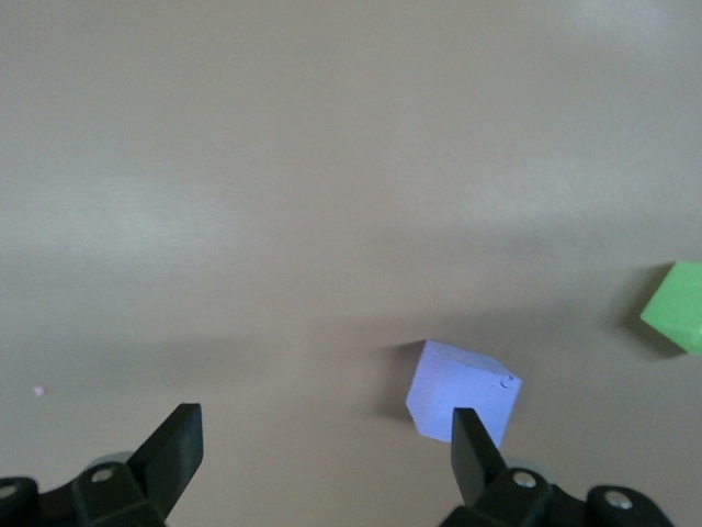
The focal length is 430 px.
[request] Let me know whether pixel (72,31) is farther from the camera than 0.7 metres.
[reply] no
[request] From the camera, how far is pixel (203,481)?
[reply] 36.0 centimetres
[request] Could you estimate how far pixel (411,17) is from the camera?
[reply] 33.8 centimetres
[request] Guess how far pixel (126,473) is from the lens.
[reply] 10.5 centimetres
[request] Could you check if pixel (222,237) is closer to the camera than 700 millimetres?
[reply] yes
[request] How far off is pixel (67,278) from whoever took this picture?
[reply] 33.7 centimetres
